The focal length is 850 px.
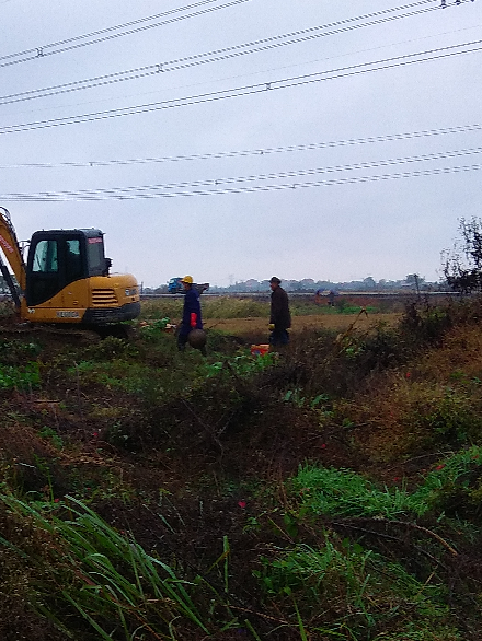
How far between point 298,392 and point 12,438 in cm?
421

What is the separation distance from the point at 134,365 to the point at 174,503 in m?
8.71

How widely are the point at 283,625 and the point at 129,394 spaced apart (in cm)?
645

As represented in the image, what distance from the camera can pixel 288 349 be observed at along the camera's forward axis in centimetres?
1338

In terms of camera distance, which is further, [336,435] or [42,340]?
[42,340]

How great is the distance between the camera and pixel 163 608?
325 cm

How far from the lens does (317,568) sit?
404cm

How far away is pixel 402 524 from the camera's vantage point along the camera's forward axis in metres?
5.07

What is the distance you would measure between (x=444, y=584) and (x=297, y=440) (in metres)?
2.99

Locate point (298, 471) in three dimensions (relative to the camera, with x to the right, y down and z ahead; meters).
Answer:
(0.43, 1.14, 6.41)

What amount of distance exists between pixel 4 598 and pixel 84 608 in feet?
1.08

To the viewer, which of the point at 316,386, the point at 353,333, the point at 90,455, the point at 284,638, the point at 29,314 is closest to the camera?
the point at 284,638

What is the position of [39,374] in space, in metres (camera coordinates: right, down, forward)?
(-2.58, 0.68, 10.80)

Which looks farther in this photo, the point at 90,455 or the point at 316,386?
the point at 316,386

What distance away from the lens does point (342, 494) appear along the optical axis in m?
5.69

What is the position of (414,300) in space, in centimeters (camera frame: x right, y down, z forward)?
(306, -28, 1612)

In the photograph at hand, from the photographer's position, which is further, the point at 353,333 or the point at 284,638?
the point at 353,333

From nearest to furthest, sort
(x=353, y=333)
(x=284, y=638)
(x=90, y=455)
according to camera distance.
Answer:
(x=284, y=638) → (x=90, y=455) → (x=353, y=333)

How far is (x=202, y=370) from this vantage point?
30.8 feet

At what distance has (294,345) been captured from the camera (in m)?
13.9

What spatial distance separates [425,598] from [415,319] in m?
10.6

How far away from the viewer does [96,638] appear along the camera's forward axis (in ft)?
10.2

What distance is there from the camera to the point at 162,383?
8118 mm
